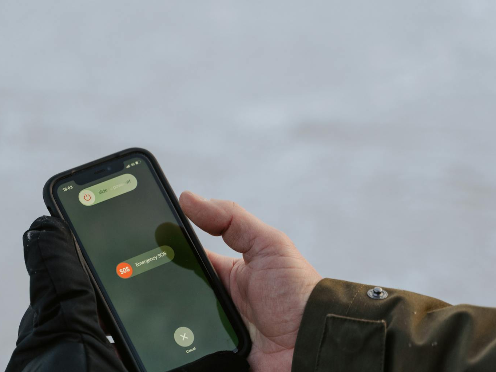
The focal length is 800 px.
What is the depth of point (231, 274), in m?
0.552
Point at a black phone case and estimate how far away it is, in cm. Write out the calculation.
Location: (195, 241)
Endpoints: (82, 166), (241, 355)
Span in pixels = √((241 − 82)² + (355 − 166)²) = 247 px
Actual span ≈ 16.1 cm
Depth = focal length × actual span / span in pixels = 800 × 16.1 / 247 = 52.1 cm
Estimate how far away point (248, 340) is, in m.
0.521
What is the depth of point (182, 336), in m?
0.516
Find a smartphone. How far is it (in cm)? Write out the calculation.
Location: (146, 263)
Endpoints: (89, 163), (198, 357)
Span in pixels = √((198 − 89)² + (357 − 163)²) = 223 px
Actual span ≈ 14.7 cm
Depth = focal length × actual span / span in pixels = 800 × 14.7 / 223 = 52.7 cm
